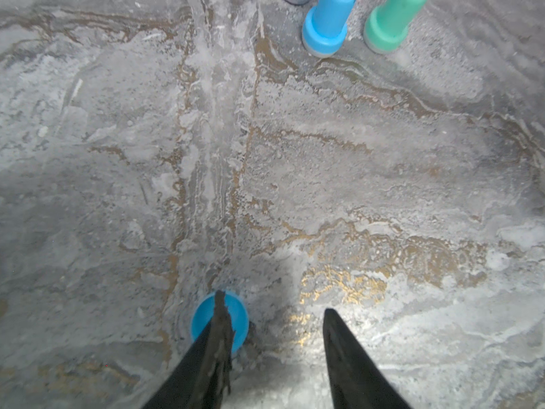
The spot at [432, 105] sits 143 millimeters from the camera.
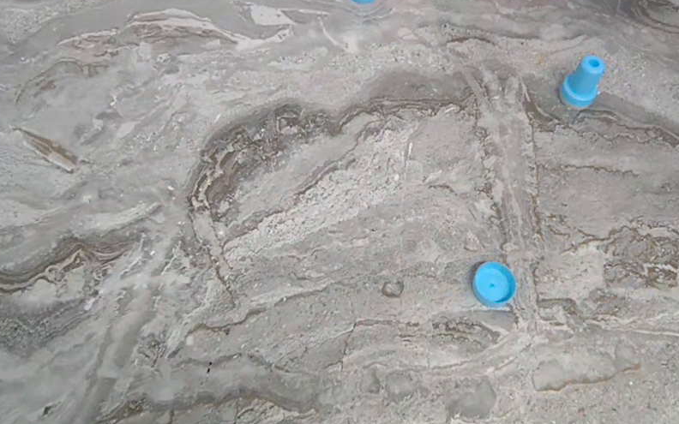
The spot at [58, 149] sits 392 millimeters from the camera.
